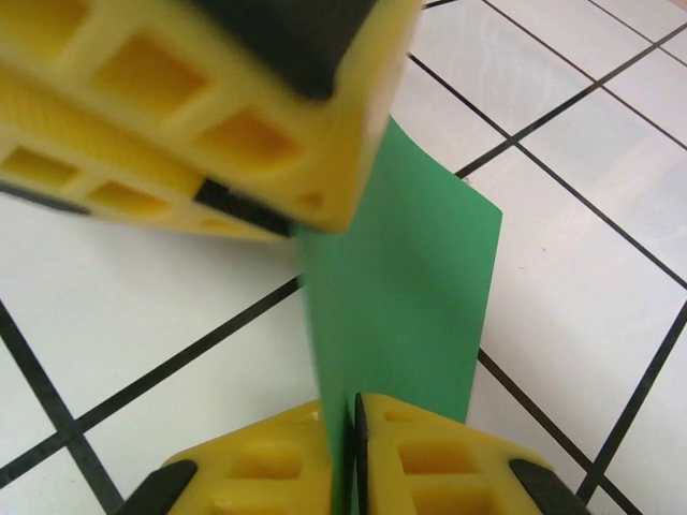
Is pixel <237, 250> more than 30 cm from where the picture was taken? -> No
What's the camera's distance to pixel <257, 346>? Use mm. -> About 120 mm.
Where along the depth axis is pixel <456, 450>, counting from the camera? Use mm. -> It's about 69 mm away.
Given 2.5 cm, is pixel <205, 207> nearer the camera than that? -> No
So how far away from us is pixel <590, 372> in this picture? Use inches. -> The depth is 5.5 in.
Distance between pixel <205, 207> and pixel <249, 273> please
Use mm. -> The distance is about 72 mm.
